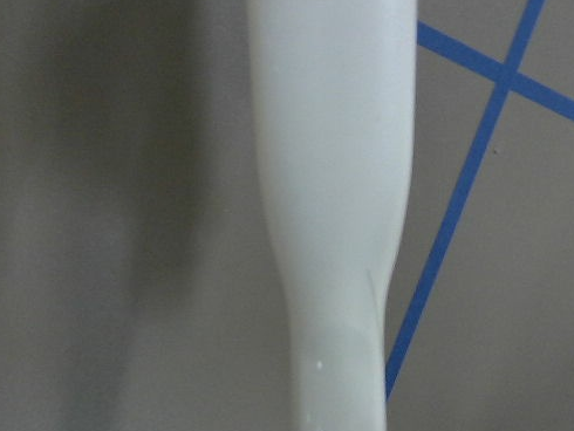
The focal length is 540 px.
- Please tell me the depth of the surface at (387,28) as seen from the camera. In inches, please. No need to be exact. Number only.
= 5
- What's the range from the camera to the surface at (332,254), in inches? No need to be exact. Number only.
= 5
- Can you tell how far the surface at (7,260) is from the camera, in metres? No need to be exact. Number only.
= 0.23
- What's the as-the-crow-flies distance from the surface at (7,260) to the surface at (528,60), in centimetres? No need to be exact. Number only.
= 28
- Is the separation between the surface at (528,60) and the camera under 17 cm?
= No
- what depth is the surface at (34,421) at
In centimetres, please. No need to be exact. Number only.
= 25
